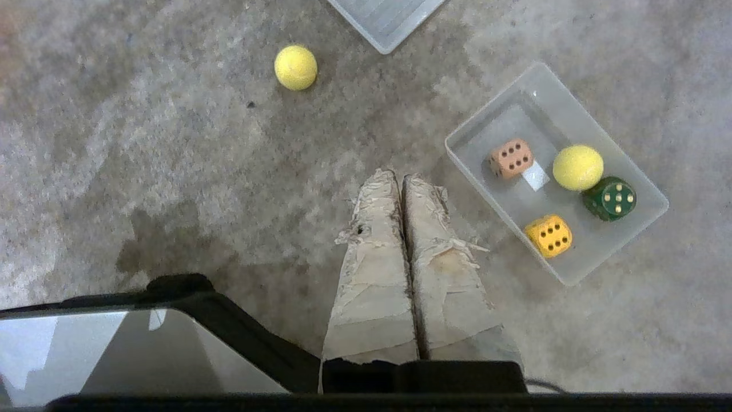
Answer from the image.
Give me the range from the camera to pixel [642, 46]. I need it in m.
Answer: approx. 0.567 meters
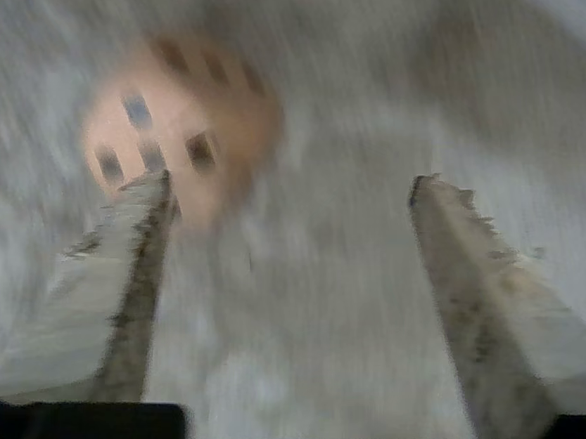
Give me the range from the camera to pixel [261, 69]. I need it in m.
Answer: approx. 0.172 meters
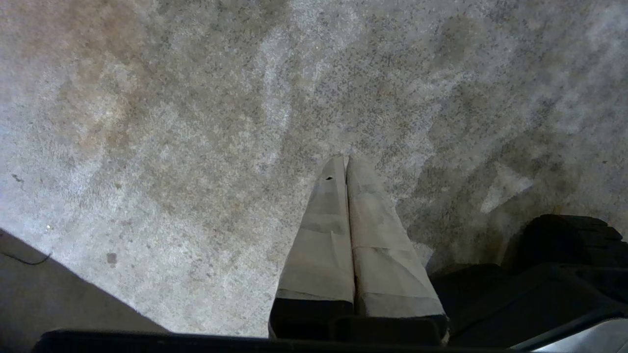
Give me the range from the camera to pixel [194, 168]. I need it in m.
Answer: approx. 0.492 meters
